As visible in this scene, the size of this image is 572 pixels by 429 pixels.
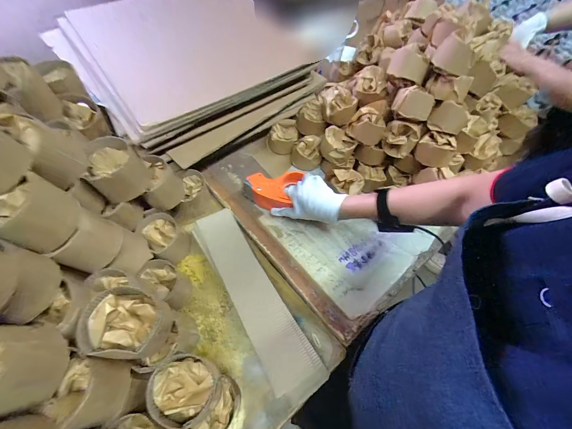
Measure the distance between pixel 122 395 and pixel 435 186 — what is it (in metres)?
0.526

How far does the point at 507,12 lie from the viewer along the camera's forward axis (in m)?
1.117

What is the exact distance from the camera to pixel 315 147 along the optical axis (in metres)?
0.688

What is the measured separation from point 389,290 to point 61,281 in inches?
21.55

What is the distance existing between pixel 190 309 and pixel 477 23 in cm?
85.5

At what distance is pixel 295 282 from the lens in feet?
1.819

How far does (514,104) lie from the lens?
713 mm

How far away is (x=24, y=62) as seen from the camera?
0.424 m

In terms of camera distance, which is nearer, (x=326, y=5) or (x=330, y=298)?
(x=330, y=298)

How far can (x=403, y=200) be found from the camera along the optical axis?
0.464m

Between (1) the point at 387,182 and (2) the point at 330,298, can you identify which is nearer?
(2) the point at 330,298

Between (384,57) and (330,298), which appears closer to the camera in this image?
(330,298)

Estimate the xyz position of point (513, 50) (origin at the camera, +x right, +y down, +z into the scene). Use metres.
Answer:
(0.664, -0.478, 0.789)

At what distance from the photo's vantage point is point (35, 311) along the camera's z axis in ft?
1.020

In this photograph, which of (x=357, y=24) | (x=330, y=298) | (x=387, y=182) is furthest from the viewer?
(x=357, y=24)

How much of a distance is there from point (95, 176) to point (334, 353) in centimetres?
51.2

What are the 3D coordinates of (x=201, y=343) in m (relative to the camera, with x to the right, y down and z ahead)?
(-0.154, 0.234, 0.491)

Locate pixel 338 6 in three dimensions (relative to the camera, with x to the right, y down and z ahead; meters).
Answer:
(0.171, -0.678, 0.880)

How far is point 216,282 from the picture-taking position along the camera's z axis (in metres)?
0.555

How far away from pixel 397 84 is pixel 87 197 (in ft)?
2.132

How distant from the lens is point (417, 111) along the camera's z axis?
57.0cm

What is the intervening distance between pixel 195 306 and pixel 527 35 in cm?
116.0

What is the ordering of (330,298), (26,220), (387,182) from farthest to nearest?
(387,182), (330,298), (26,220)
